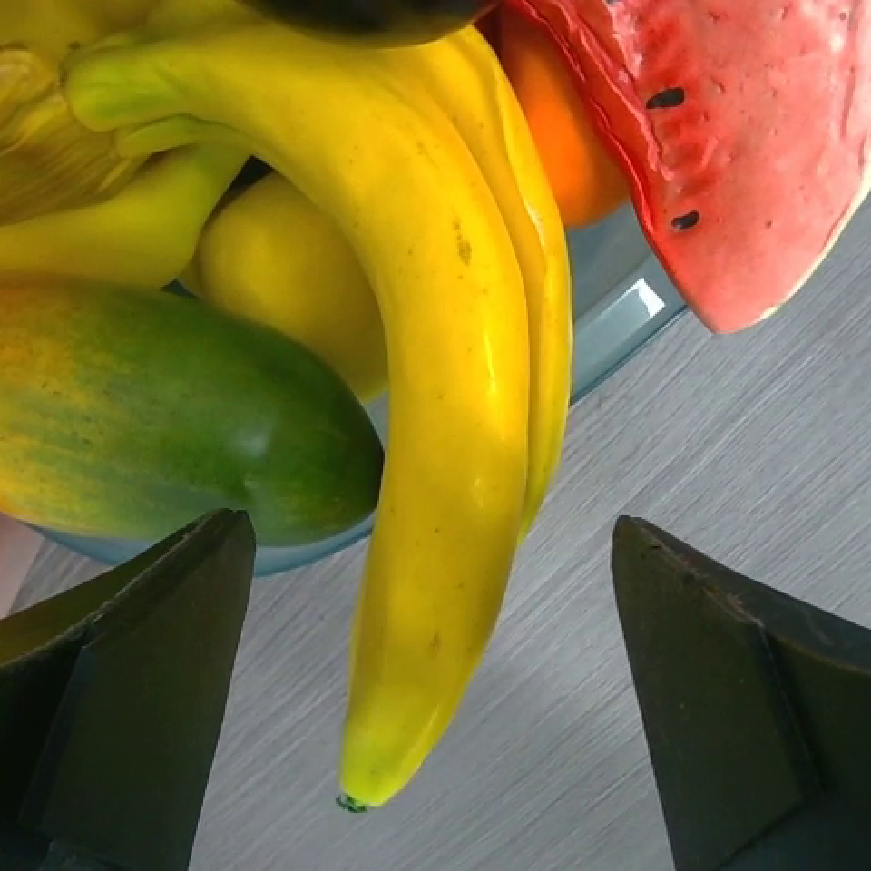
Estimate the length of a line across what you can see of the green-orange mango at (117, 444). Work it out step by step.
True size ≈ 5.7 cm
Endpoints: (105, 538), (138, 288)
Apparent size = √((138 − 105)² + (538 − 288)²) = 252 px
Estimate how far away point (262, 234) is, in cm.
17.9
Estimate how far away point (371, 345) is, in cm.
17.7
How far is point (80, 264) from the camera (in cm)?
17.5
